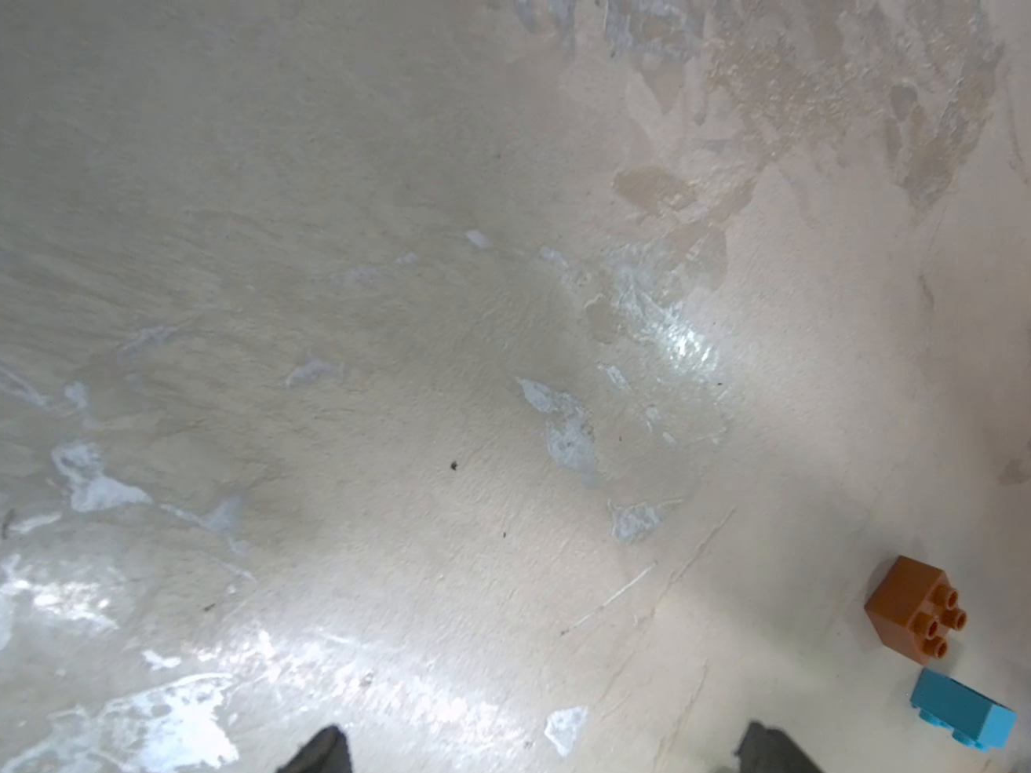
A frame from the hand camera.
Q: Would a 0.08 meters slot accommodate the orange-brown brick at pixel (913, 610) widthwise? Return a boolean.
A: true
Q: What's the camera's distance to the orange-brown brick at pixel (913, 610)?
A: 0.226 meters
